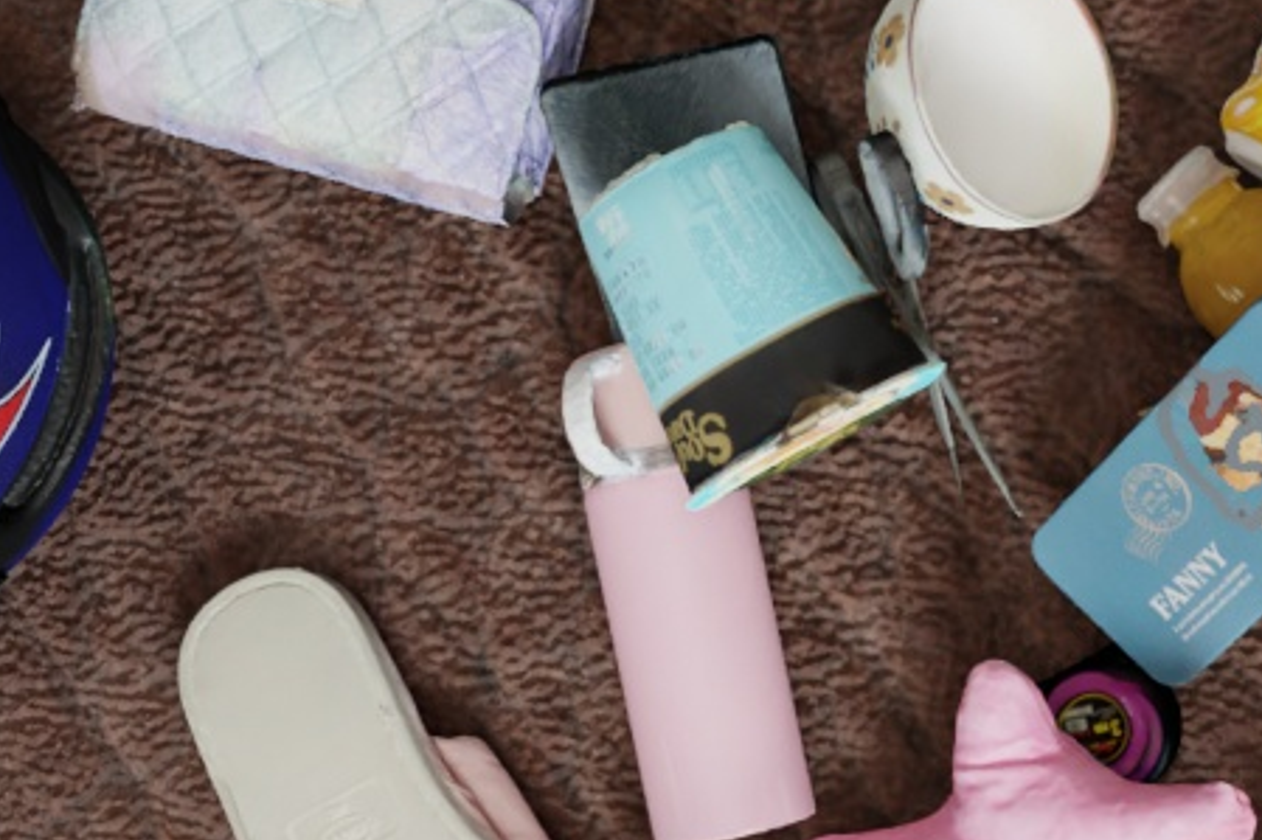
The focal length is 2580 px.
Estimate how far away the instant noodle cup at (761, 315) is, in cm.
97.7
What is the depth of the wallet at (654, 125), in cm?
103.4
